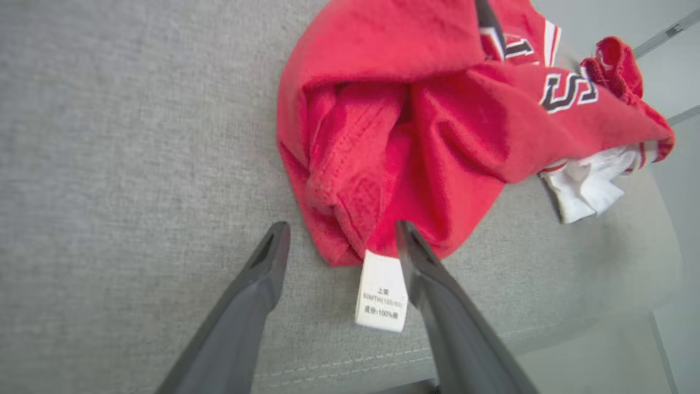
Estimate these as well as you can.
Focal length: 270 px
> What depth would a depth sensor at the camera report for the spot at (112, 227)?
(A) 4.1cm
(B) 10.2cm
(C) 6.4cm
B
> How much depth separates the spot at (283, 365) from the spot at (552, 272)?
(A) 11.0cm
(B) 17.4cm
A
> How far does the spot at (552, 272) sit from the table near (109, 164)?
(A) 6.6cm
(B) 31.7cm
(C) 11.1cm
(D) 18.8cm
B
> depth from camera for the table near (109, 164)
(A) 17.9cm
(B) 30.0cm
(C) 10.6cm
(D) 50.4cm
C
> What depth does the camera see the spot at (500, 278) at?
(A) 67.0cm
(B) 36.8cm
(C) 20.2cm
C
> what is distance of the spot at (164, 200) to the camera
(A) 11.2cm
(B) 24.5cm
A
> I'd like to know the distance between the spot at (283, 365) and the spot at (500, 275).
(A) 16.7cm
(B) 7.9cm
A
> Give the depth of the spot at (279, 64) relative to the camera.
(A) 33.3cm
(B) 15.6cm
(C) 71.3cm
B
